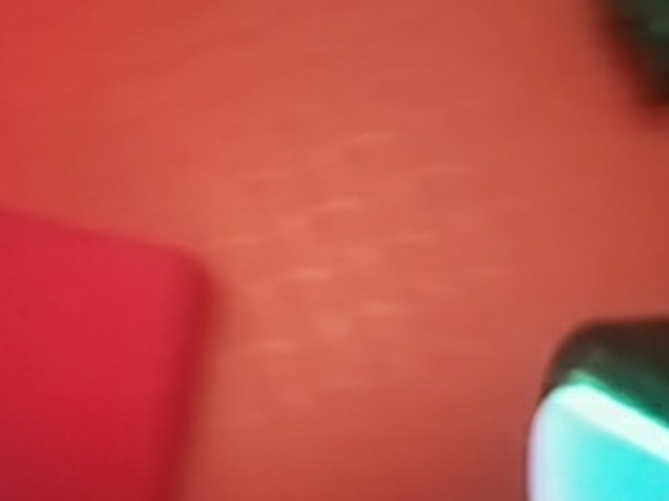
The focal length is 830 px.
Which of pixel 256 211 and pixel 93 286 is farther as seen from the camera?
pixel 256 211

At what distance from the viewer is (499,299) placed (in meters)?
0.127

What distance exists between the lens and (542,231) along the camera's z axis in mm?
129

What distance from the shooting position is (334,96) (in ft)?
0.437

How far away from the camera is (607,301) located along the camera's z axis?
4.97 inches

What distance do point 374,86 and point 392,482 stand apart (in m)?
0.060

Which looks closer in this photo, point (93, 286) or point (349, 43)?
point (93, 286)

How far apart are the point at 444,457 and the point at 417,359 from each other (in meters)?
0.014

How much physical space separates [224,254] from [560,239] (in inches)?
2.00

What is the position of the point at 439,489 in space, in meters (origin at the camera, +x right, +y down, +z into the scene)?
(0.015, 0.034, 0.122)

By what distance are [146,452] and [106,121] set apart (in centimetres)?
5.5

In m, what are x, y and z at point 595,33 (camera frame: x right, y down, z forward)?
(0.042, -0.035, 0.134)

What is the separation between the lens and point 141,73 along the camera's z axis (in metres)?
0.134

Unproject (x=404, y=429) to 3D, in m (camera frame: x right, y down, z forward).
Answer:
(0.010, 0.026, 0.124)

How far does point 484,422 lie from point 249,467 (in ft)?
0.113

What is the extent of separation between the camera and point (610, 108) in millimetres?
131

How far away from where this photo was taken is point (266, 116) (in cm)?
13.2

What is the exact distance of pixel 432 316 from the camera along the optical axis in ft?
0.415

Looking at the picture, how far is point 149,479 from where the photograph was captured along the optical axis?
10.9 centimetres
